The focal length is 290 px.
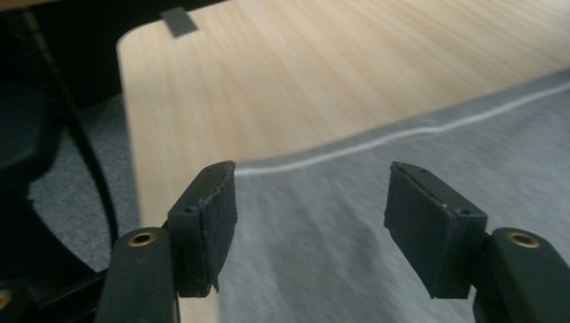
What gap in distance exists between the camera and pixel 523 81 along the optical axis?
0.559ft

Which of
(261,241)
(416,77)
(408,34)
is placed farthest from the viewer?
(408,34)

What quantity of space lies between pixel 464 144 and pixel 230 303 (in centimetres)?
13.6

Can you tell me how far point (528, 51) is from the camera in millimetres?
185

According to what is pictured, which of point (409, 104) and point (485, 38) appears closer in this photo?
point (409, 104)

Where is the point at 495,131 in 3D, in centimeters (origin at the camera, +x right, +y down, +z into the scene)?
(11.1, -1.6, 15.2)

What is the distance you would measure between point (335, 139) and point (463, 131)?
0.07 metres

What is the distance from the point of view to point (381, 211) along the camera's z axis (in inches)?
5.22

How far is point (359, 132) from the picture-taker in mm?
160

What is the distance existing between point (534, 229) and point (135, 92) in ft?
0.76

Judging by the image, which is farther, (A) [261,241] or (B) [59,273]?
(B) [59,273]

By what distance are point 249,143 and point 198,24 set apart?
0.451 feet

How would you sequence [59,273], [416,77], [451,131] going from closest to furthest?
1. [451,131]
2. [416,77]
3. [59,273]

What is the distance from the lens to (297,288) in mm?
117

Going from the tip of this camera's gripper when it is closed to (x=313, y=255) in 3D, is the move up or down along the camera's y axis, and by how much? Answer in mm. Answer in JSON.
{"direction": "down", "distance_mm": 33}

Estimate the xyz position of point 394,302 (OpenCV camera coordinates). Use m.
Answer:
(0.042, 0.054, 0.111)

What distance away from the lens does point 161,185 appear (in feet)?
0.50

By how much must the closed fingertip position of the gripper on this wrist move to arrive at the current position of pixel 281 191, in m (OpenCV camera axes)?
(-0.010, 0.008, 0.031)

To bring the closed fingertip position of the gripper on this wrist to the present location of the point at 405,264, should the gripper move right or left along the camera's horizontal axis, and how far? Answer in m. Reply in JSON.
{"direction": "right", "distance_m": 0.040}

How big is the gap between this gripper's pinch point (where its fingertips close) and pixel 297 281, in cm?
4.3

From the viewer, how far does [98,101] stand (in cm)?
101.2

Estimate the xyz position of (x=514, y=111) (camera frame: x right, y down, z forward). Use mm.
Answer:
(126, -28, 159)

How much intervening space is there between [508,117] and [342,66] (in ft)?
0.32

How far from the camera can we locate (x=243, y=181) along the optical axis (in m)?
0.15

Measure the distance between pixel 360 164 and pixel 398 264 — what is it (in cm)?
5.0

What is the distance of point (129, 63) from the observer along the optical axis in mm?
217
